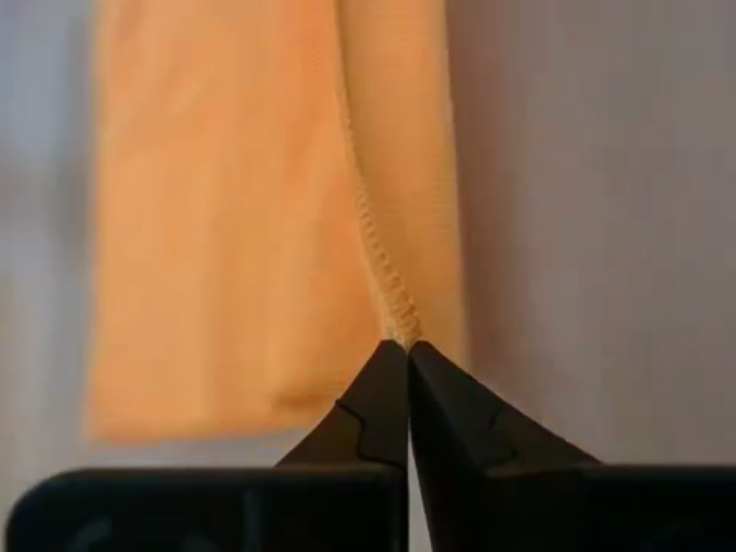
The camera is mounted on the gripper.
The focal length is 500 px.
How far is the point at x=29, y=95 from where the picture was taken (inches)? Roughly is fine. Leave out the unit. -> 13
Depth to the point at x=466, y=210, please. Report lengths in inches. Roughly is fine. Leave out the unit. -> 7
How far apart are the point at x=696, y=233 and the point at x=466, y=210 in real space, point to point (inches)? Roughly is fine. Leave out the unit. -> 3
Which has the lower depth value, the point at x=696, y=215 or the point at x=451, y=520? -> point at x=451, y=520
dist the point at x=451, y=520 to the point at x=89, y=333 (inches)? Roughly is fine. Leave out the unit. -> 10
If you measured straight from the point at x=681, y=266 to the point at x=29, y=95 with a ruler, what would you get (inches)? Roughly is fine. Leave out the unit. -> 16
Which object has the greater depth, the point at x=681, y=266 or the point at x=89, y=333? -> point at x=89, y=333
